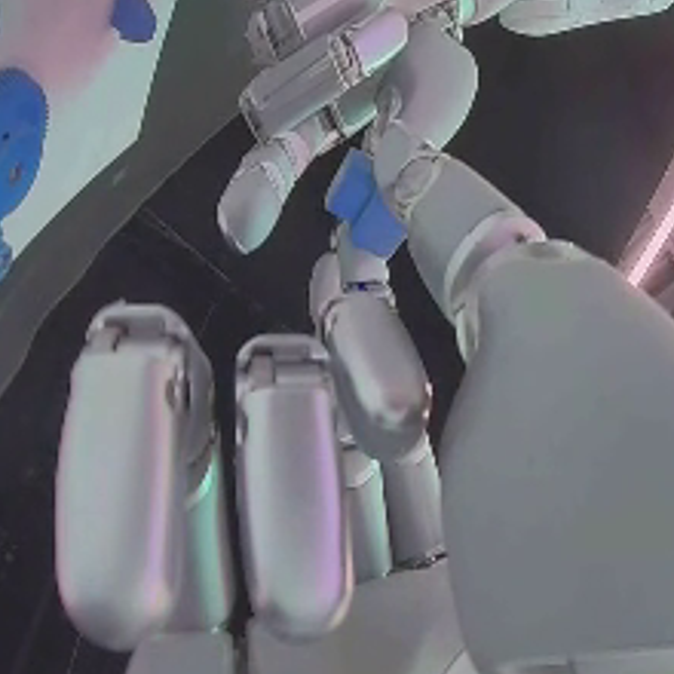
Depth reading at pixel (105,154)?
about 28.8 cm
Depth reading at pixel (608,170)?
about 100.1 cm
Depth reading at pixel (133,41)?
about 20.3 cm
